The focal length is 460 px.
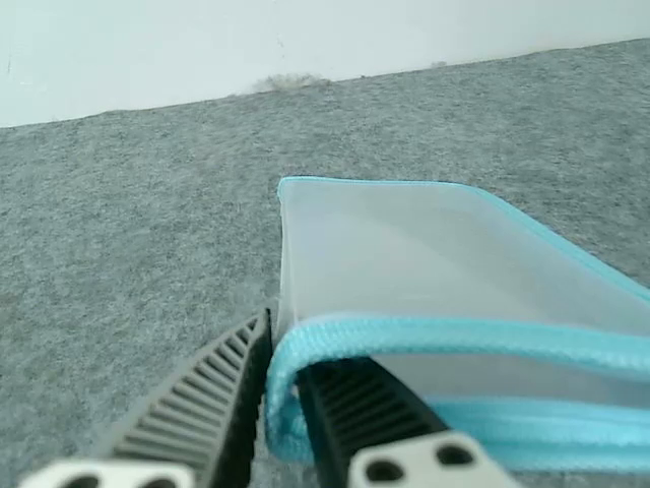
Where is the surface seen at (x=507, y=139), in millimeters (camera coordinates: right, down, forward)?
(141, -81, 353)

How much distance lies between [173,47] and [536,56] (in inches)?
13.56

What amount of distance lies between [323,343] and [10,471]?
0.18 m

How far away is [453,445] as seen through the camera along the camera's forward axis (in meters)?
0.08

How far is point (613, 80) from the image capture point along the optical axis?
409 millimetres

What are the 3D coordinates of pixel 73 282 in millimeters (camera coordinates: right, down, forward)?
(-146, 21, 269)

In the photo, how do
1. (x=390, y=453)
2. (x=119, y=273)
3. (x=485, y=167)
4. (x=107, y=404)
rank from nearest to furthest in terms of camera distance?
(x=390, y=453) < (x=107, y=404) < (x=119, y=273) < (x=485, y=167)

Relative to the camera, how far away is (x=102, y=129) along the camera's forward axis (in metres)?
0.40

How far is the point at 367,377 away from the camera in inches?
3.99

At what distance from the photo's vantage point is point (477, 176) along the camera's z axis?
32.2cm

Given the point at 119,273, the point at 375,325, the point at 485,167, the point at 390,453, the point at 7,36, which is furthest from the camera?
the point at 7,36

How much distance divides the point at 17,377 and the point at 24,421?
27 mm

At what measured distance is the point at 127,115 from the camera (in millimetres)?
414

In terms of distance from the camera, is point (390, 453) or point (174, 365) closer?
point (390, 453)

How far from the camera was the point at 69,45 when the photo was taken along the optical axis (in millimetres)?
380

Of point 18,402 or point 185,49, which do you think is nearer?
point 18,402

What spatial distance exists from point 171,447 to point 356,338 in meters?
0.04

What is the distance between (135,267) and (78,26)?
23.1 cm

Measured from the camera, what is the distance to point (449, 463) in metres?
0.07

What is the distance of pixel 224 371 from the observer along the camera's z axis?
0.335 feet

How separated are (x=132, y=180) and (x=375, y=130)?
19.2 centimetres

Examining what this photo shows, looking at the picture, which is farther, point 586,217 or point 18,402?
point 586,217

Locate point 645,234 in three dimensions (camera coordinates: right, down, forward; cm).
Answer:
(19.1, -0.7, 27.2)
